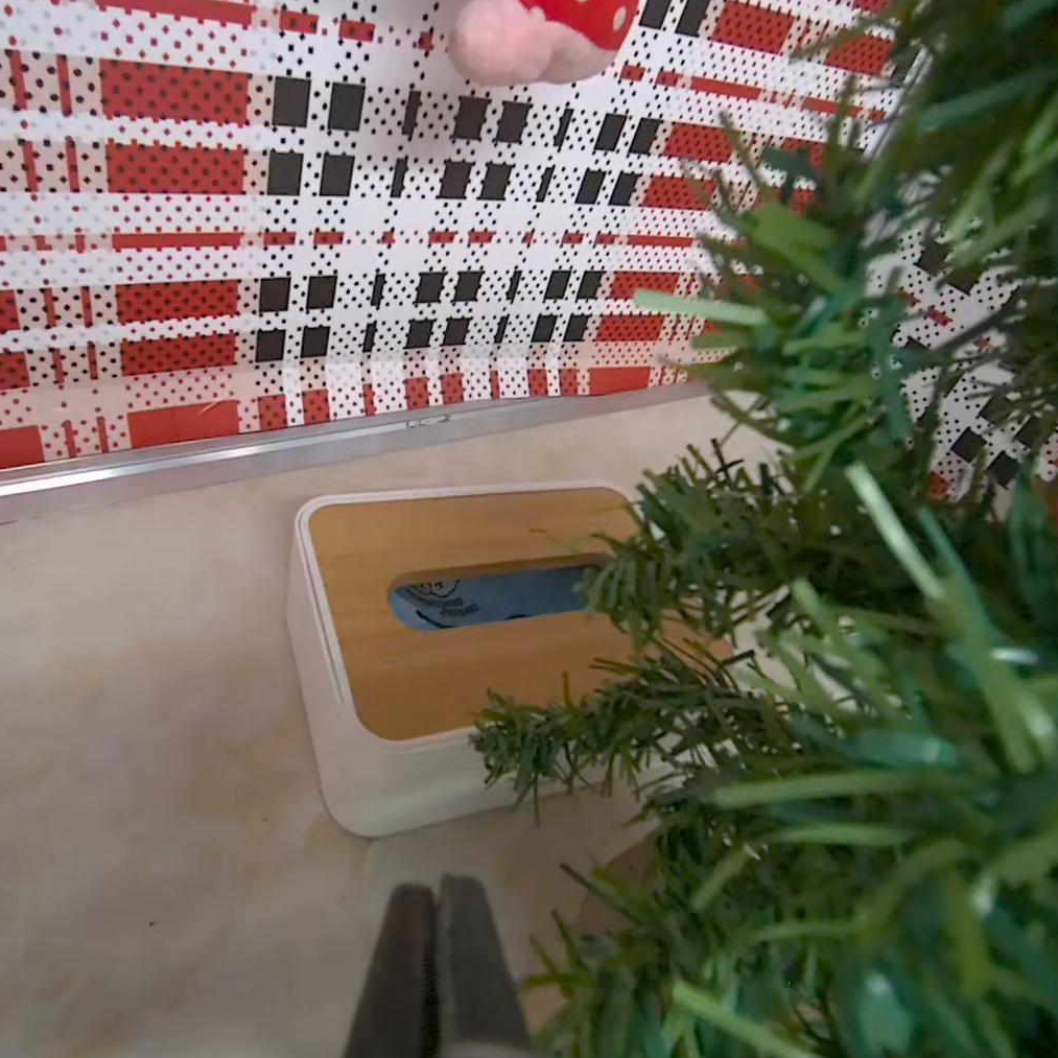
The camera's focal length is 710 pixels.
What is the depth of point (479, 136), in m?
0.423
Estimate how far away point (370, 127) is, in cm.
38.8
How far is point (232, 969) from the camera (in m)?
0.235
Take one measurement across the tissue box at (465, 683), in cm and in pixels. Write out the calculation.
Real size ≈ 13.5 cm
Edge pixels: (453, 488), (474, 813)
Size in the image = √((474 − 453)² + (813 − 488)²) = 326 px
